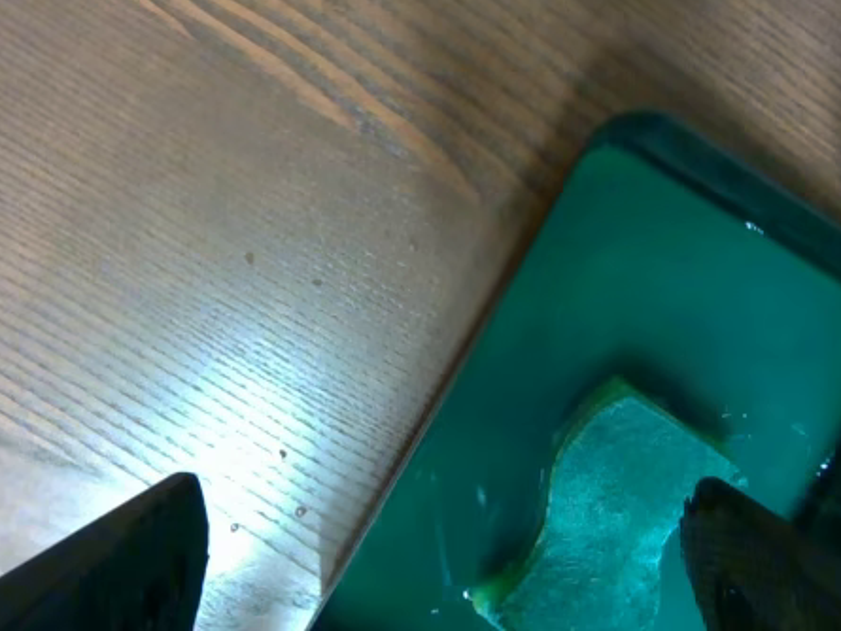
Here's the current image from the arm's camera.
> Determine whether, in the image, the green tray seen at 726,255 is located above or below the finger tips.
The green tray seen at 726,255 appears above the finger tips in the image.
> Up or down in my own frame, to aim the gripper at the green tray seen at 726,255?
It's down.
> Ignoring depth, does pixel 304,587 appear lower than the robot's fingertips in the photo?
Yes.
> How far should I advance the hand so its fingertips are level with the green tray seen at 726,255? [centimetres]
Around 18.3 cm to go.
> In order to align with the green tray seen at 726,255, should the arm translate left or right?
I'd say right.
